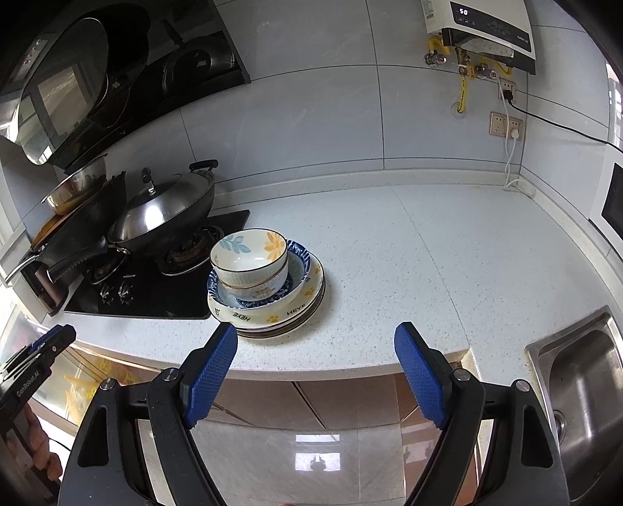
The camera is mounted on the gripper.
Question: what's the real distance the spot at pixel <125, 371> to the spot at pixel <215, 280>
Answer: About 0.395 m.

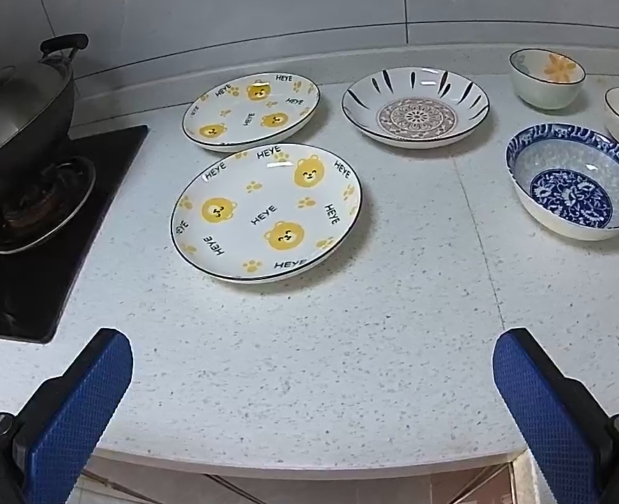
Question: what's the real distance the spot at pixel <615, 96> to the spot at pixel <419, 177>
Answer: About 0.320 m.

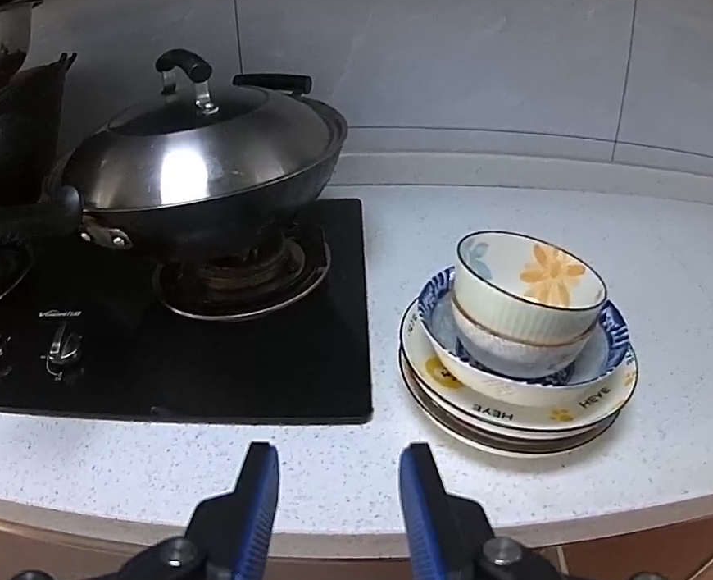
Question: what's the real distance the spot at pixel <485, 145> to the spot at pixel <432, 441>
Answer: About 0.512 m.

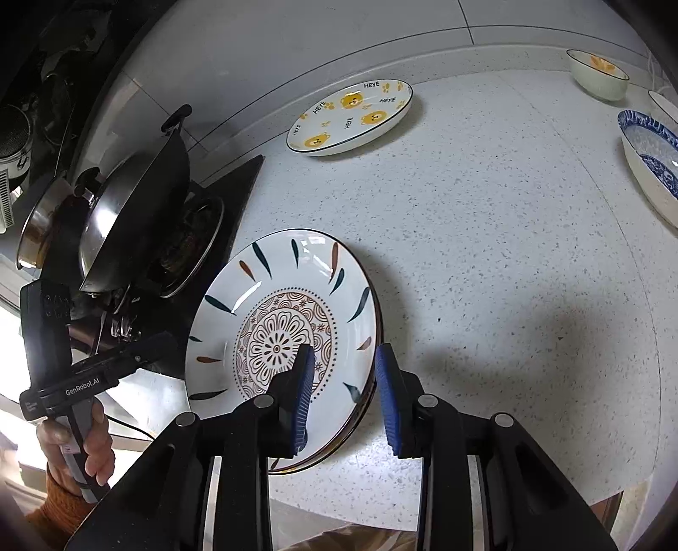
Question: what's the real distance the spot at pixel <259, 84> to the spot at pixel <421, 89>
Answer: About 0.281 m.

